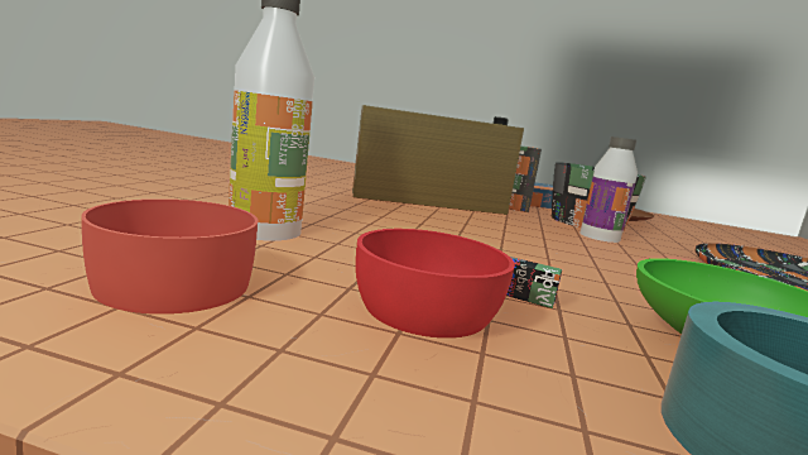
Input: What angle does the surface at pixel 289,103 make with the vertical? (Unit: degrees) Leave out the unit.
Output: 0
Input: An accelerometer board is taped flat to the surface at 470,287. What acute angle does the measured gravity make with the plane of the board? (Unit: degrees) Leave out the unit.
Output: 2
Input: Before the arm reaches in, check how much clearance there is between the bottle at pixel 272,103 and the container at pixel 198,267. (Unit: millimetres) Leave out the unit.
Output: 66
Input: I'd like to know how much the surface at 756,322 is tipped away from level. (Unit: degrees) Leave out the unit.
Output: 90
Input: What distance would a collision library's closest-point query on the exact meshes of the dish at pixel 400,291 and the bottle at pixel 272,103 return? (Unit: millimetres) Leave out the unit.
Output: 112
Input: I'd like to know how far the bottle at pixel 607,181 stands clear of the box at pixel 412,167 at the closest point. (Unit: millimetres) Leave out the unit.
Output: 102
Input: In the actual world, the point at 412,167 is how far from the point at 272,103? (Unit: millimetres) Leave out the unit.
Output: 293
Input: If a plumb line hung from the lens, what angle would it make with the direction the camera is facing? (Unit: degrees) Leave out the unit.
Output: 77
